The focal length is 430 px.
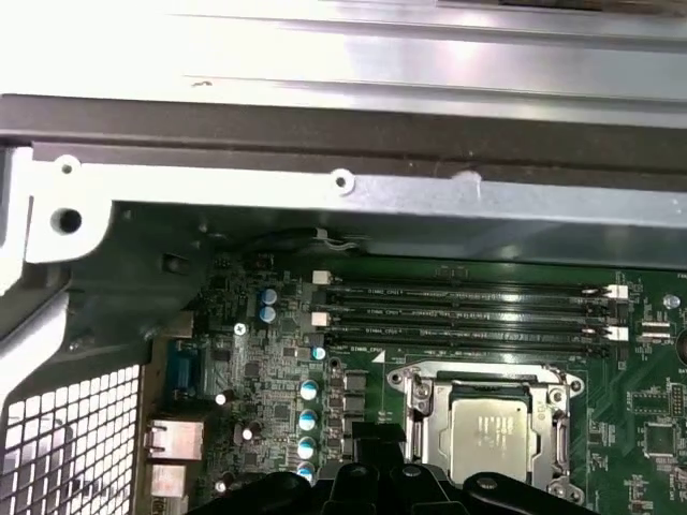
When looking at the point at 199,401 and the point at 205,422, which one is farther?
the point at 199,401

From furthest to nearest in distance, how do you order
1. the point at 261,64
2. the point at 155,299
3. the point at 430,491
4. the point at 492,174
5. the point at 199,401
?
the point at 261,64, the point at 199,401, the point at 155,299, the point at 430,491, the point at 492,174

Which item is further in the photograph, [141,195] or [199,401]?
[199,401]

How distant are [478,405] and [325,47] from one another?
22.6 cm

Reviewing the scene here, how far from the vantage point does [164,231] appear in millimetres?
129

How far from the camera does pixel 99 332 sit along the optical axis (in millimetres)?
119

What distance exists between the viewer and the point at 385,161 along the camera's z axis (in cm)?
7.7

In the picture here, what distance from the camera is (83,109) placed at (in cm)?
7.7

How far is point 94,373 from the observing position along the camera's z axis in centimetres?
14.8

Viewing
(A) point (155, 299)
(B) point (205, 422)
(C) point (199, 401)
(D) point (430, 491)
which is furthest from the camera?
(C) point (199, 401)

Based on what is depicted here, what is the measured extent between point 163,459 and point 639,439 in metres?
0.237

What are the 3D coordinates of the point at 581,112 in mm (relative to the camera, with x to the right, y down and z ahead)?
(148, -94, 261)

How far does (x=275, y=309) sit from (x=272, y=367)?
0.030 metres

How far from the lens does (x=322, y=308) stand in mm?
209

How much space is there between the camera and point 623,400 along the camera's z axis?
0.724 feet

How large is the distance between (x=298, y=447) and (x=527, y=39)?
0.905 ft

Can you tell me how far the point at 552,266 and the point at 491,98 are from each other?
4.44 inches

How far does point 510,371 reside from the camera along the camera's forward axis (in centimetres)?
21.9

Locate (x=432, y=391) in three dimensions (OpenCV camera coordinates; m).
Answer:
(0.045, 0.065, 0.214)

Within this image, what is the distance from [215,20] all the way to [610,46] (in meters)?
0.248

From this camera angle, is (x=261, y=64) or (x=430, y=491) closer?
(x=430, y=491)

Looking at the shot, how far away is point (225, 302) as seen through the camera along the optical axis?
0.223 m

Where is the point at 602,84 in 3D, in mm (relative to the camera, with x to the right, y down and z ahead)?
(162, -112, 263)
